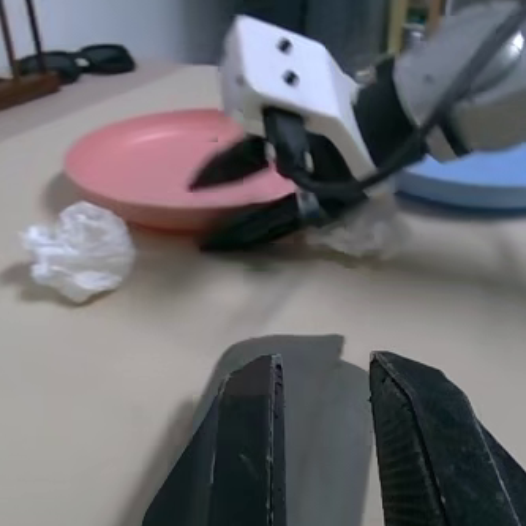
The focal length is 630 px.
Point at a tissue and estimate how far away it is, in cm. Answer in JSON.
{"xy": [84, 256], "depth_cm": 33.0}
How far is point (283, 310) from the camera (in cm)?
31.7
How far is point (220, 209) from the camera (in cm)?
36.4
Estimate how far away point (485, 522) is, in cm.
6.2
